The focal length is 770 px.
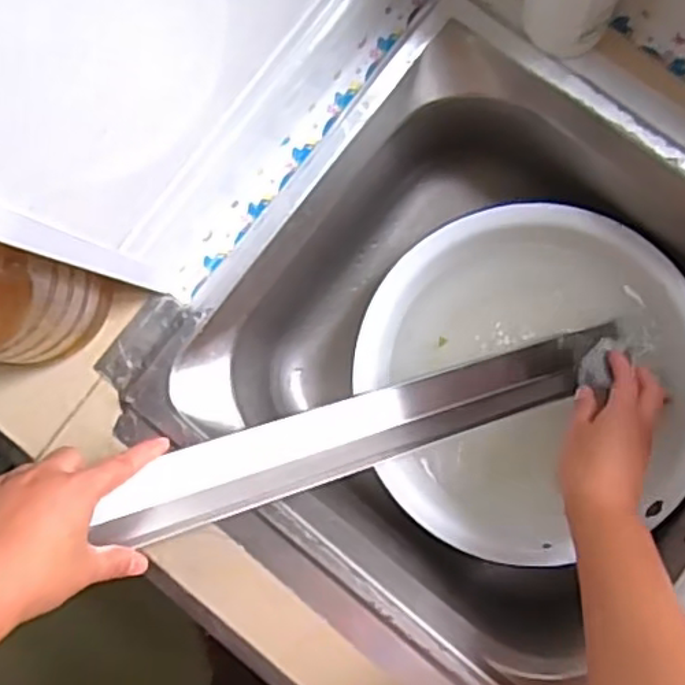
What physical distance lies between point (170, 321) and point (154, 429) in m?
0.08

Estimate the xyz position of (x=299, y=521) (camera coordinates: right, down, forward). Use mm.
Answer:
(-30, 126, 555)

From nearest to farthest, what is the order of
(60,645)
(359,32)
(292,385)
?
(359,32) < (292,385) < (60,645)

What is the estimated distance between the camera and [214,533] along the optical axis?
56.9 cm

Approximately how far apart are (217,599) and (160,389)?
6.14 inches

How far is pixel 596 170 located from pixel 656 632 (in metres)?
0.35

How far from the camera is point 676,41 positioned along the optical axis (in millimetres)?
552

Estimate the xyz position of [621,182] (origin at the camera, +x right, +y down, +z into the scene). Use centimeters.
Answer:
(22.5, -12.9, 61.5)

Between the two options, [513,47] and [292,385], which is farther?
[292,385]

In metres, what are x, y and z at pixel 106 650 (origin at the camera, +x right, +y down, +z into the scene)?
(-0.394, 0.512, 1.322)

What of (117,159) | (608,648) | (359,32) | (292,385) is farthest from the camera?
(292,385)

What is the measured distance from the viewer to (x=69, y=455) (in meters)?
0.49

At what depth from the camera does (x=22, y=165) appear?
60.5 cm

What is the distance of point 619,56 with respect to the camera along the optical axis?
0.56 meters

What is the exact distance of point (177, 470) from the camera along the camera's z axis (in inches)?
21.54

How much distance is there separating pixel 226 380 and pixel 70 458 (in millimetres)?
134

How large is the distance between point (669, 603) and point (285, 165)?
0.39 meters

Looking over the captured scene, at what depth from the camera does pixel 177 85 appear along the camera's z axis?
0.60 m

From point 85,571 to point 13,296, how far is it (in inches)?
6.57

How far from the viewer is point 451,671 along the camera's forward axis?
0.54 meters

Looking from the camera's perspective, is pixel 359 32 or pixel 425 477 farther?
pixel 425 477

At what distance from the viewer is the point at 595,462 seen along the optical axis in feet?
1.82
